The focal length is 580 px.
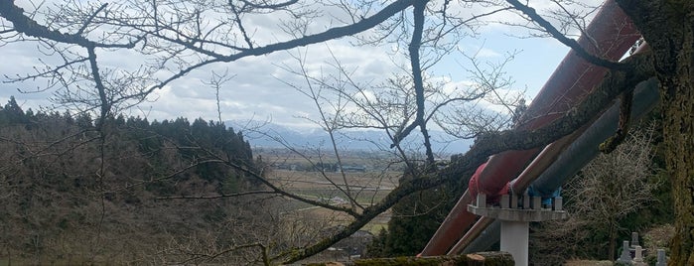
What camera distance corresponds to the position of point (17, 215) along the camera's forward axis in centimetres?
1459

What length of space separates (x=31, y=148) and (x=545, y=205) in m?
4.56

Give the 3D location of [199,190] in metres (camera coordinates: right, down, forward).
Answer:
(-1.33, 0.51, 5.19)

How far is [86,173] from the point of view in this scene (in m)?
3.64

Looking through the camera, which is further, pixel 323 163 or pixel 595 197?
pixel 595 197

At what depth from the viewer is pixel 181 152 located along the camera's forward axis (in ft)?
12.9

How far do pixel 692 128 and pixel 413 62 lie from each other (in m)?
1.76

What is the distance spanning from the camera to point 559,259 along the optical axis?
15.0 meters

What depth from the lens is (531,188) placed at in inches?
217

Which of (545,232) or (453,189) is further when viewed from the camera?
(545,232)

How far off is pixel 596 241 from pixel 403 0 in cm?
1380

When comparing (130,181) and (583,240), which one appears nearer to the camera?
(130,181)

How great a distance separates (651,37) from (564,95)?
111cm

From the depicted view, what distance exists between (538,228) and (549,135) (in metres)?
13.0

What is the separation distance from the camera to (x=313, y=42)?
10.2ft

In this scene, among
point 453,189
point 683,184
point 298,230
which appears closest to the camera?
point 683,184

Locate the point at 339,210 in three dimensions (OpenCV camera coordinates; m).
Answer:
(-0.06, 0.54, 3.99)

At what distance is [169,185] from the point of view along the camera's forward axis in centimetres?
420

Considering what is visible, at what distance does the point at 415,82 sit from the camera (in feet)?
12.0

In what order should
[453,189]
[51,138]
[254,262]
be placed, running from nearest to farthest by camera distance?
1. [51,138]
2. [254,262]
3. [453,189]

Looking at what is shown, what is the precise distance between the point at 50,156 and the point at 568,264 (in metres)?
13.5

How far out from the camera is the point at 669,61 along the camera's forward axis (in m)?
2.20

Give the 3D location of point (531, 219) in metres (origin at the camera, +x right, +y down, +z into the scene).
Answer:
(1.82, 0.86, 5.68)
